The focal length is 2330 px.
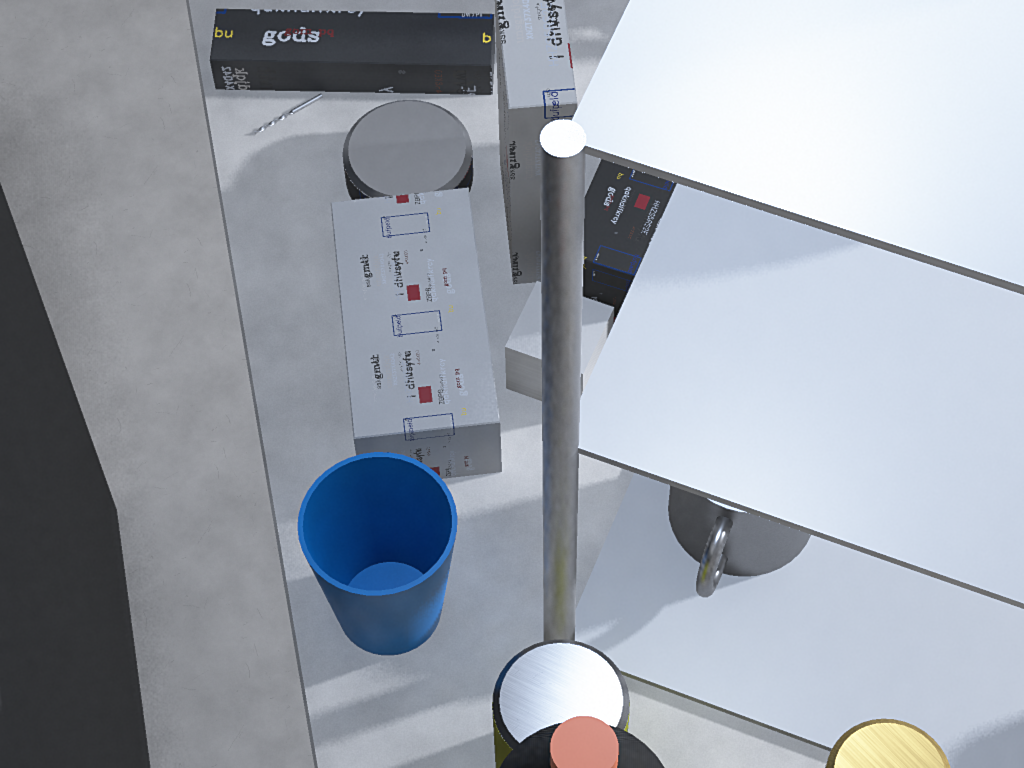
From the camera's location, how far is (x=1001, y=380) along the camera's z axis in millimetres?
1169

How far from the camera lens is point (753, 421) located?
1.16 metres

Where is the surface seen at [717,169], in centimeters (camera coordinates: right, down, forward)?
(8.2, -8.5, 92.6)

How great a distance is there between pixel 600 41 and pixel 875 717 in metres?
0.52

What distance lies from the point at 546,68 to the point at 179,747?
1190 millimetres

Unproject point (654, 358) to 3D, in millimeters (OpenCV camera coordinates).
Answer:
(72, -13, 1179)

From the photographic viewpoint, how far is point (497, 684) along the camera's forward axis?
125.6 centimetres

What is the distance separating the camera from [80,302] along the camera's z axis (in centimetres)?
261.9

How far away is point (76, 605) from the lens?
1955mm

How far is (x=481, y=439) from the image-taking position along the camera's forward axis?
1.40 meters

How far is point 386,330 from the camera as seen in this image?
1419 millimetres

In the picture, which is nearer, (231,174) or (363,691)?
(363,691)

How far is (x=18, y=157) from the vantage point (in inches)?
107.11

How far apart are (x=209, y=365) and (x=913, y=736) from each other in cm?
147.4

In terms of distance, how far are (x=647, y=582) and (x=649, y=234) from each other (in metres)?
0.21

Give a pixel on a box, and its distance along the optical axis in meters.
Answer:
[353, 51], 1.565 meters

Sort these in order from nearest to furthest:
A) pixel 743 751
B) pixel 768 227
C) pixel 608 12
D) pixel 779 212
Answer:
pixel 779 212, pixel 768 227, pixel 743 751, pixel 608 12

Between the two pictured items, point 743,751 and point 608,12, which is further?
point 608,12
